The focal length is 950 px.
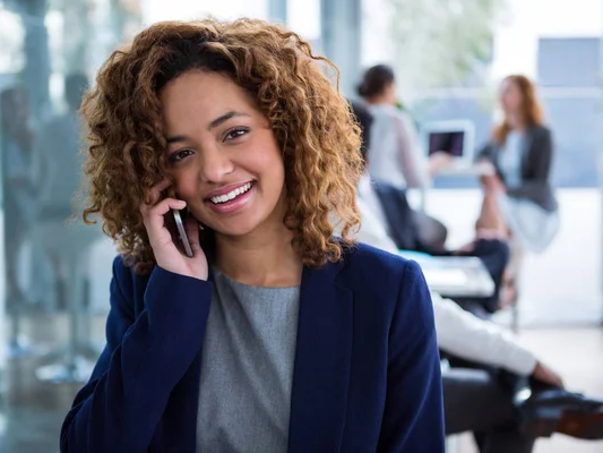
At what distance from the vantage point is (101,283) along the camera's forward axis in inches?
119

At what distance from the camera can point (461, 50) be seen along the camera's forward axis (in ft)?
20.7

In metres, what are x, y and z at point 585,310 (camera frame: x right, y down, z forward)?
(1.88, 0.56, 6.24)

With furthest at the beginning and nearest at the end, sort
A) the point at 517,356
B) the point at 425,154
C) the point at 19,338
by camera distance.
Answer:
the point at 425,154 > the point at 19,338 > the point at 517,356

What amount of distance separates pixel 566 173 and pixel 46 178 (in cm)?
416

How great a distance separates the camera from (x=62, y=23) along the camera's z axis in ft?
9.54

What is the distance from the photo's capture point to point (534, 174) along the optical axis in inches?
239

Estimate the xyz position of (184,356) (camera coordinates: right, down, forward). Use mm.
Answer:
(-178, 198, 1448)

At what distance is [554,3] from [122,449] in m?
5.39

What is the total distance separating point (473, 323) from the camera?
7.02 feet

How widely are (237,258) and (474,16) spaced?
5.03 metres

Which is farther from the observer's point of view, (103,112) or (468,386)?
(468,386)

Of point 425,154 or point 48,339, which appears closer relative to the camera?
point 48,339

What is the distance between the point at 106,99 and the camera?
1480 millimetres

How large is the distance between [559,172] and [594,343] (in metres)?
1.21

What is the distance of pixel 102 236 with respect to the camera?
3.02 metres

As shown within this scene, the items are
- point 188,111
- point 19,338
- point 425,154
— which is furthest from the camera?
point 425,154

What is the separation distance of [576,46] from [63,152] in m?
4.16

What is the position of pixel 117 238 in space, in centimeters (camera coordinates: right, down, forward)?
(-32, 2, 164)

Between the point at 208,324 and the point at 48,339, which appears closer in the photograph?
the point at 208,324

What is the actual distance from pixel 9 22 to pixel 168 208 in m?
1.47

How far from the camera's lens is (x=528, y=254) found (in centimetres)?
623

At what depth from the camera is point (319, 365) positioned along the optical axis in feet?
4.80
